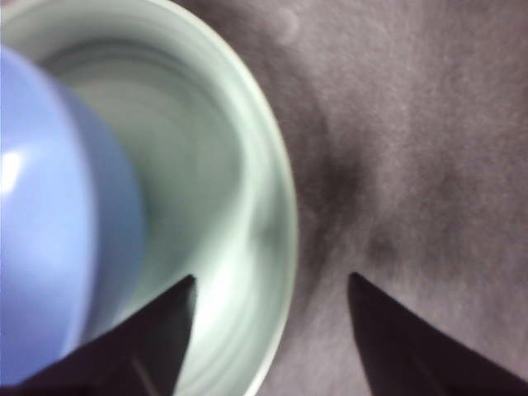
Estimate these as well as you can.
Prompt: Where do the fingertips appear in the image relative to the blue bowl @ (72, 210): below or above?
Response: In the image, the fingertips are below the blue bowl @ (72, 210).

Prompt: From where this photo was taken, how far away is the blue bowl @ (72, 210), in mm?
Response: Maybe 174 mm.

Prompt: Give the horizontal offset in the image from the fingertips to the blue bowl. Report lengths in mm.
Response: 93 mm left to line up with the blue bowl.

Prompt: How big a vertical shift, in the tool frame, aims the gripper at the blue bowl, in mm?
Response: Nudge it 3 mm up.

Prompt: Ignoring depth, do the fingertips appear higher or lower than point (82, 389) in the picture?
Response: The fingertips are higher in the picture.

